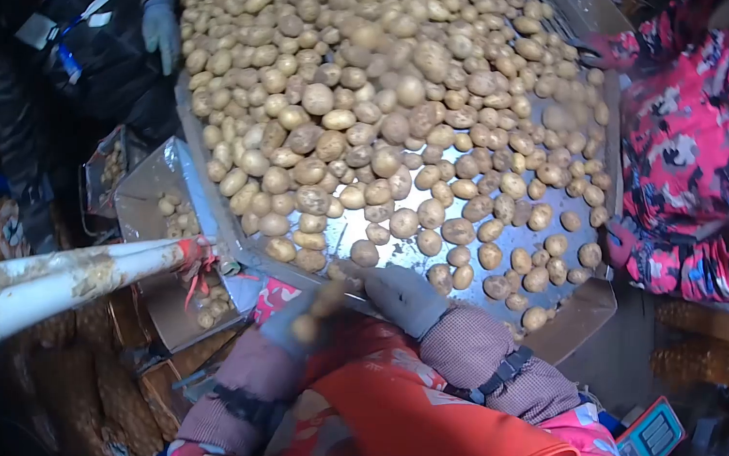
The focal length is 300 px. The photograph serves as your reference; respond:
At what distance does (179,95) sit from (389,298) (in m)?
0.59

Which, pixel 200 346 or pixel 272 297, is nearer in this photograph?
pixel 272 297

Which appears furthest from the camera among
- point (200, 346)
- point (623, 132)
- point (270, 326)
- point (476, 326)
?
point (200, 346)

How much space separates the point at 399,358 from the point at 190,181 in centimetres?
51.3

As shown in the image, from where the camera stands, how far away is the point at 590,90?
0.51m

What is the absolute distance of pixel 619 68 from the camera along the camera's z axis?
0.46 m

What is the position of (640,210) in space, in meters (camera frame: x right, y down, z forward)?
(0.581, -0.033, 0.430)

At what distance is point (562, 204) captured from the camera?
54.0 centimetres

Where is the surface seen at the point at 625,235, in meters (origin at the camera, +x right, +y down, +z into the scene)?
(0.515, 0.020, 0.425)

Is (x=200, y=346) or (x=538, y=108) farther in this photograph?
(x=200, y=346)

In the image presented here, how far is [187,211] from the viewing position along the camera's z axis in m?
0.71

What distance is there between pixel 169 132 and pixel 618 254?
128.9 cm

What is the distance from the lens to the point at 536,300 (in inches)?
20.81

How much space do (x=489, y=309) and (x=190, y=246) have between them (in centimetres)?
53.1

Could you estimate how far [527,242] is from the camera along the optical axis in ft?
1.78

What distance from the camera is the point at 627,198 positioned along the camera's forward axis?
472 mm

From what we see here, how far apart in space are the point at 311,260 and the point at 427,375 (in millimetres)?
274

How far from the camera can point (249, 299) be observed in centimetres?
55.1

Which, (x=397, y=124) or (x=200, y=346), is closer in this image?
(x=397, y=124)

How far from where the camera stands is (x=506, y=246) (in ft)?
1.78

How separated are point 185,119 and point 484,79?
23.55 inches

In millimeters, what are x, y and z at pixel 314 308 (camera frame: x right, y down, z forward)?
(-74, 115, 415)

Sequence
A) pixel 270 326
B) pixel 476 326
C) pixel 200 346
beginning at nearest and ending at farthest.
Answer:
pixel 476 326 < pixel 270 326 < pixel 200 346
